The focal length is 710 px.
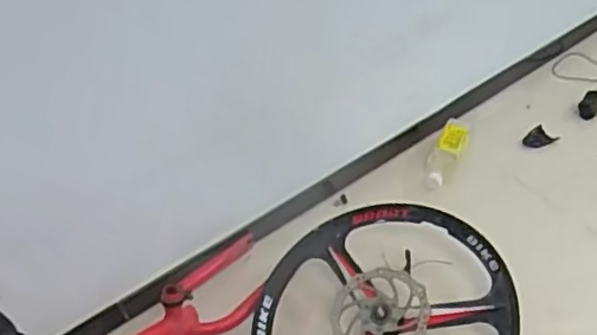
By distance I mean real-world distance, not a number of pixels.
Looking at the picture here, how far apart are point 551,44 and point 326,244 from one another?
799 mm

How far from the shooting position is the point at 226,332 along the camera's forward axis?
1.141 metres

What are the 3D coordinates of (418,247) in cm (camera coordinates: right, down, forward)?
(21.2, 14.1, 122.2)

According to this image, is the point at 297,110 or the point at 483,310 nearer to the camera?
the point at 483,310

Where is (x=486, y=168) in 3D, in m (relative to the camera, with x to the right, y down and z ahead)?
(0.372, 0.001, 1.368)

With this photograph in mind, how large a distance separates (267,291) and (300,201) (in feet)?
0.857

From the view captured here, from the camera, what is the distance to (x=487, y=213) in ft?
4.370

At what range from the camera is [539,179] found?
1348mm

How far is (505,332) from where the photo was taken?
1.010 metres

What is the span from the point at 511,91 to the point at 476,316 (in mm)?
680

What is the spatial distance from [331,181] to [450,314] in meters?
0.453

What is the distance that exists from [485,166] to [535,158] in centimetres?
12.1

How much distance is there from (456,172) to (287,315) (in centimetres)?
43.0

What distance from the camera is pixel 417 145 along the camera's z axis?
145.7 centimetres

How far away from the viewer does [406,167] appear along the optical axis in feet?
4.765

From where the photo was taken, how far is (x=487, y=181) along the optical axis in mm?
1354

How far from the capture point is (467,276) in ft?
3.864

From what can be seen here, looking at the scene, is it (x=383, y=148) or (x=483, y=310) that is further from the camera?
(x=383, y=148)

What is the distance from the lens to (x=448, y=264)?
1.199 metres

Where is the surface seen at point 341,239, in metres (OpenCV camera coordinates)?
(0.075, 0.121, 1.181)
